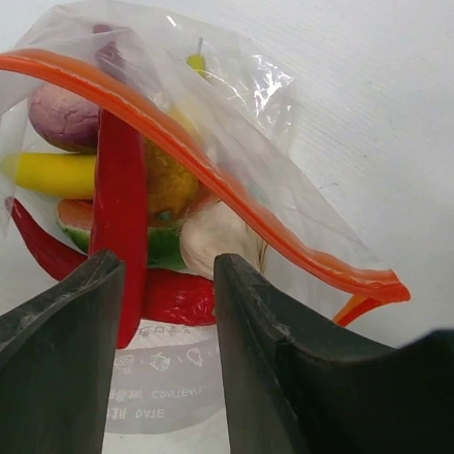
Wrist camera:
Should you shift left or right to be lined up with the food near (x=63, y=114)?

left

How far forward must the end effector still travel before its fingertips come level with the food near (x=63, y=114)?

120 mm

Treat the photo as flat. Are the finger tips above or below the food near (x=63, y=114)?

below

